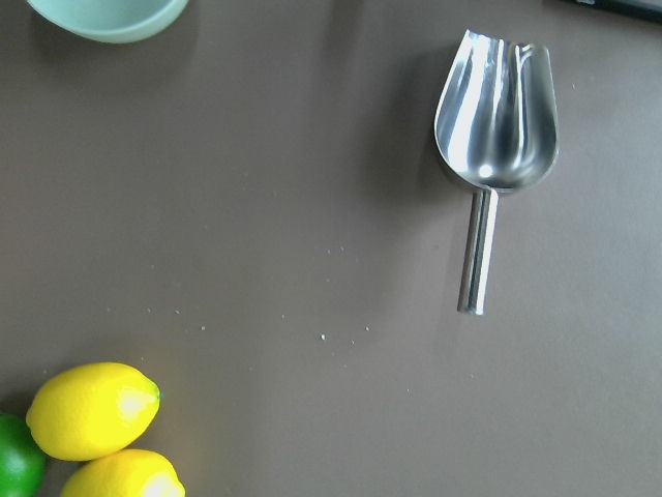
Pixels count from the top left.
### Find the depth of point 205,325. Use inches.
The depth is 15.4 inches.

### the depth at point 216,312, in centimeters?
39.2 centimeters or so.

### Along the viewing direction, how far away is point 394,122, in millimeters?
That's 404 millimeters.

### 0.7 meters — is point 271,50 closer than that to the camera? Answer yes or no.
Yes

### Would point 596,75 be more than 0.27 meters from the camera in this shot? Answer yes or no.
Yes

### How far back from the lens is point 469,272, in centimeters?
Maybe 34.8 centimeters.

